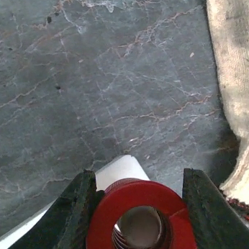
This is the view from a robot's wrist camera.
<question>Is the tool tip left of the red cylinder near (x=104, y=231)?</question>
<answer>No</answer>
